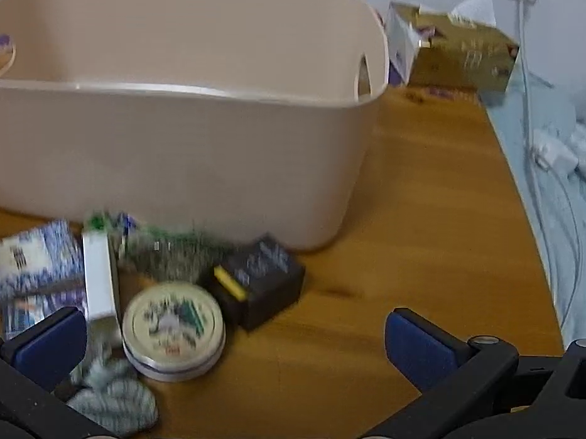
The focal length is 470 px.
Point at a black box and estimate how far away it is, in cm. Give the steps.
Location: (259, 274)
Edge pixels: (220, 306), (292, 254)
Size in the image = sqrt((292 - 220)**2 + (306 - 254)**2) = 89 px
Real size ~ 4.9 cm
Distance from the camera = focal length * real size / size in the image = 470 * 4.9 / 89 = 25.9 cm
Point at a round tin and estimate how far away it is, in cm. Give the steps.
Location: (174, 328)
Edge pixels: (123, 344), (223, 319)
Size in the image = sqrt((223 - 123)**2 + (344 - 319)**2) = 103 px
Real size ~ 5.3 cm
Distance from the camera = focal length * real size / size in the image = 470 * 5.3 / 103 = 24.2 cm
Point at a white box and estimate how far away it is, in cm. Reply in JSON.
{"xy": [100, 281], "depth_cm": 23.8}
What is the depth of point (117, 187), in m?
0.26
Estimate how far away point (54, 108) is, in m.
0.23
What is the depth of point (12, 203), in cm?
29.9
